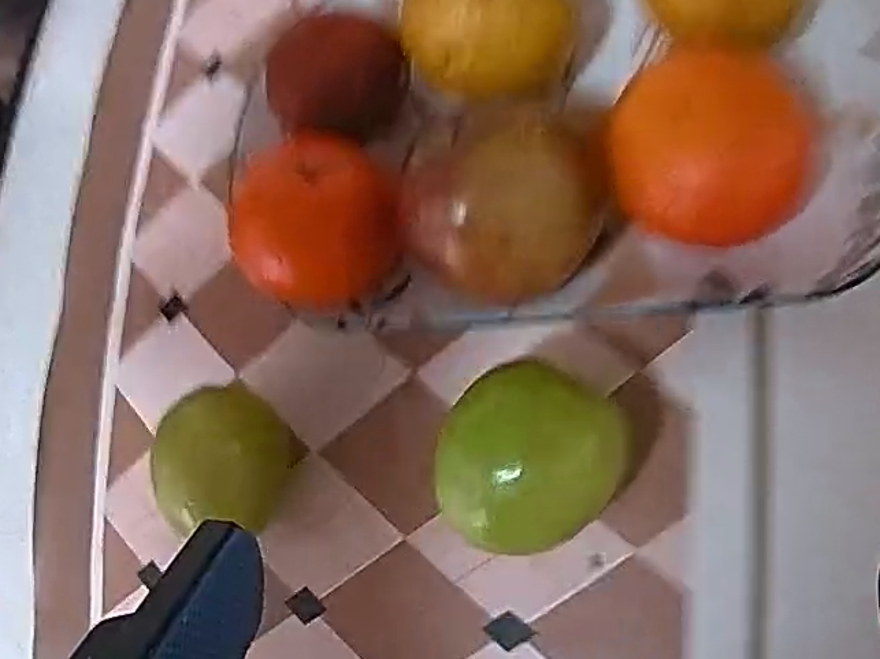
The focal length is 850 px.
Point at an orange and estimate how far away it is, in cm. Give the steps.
Pixel: (706, 138)
Opposite edges: (606, 138), (813, 156)
Apparent size = √((813 - 606)² + (156 - 138)²) = 208 px
Physical size ≈ 6.1 cm
Depth = focal length × physical size / apparent size = 850 × 6.1 / 208 = 24.9 cm
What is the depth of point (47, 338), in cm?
37.1
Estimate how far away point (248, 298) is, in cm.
33.6
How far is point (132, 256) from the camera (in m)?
0.363
